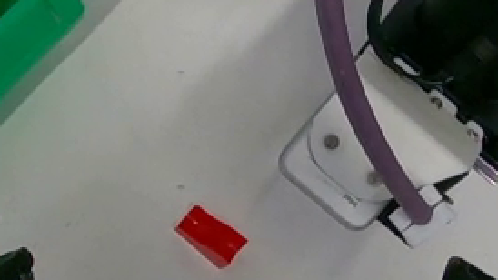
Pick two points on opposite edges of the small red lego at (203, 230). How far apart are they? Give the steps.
Actual size ≈ 3.3 cm
Opposite edges: (184, 215), (235, 256)
Size in the image = √((235 - 184)² + (256 - 215)²) = 65 px
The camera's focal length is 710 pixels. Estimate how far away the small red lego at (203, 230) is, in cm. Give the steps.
Depth = focal length × actual size / size in the image = 710 × 3.3 / 65 = 36.0 cm
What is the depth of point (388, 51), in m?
0.281
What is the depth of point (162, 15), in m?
0.394
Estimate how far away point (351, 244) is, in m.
0.396
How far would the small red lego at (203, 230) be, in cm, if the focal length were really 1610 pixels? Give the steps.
Depth = focal length × actual size / size in the image = 1610 × 3.3 / 65 = 81.7 cm
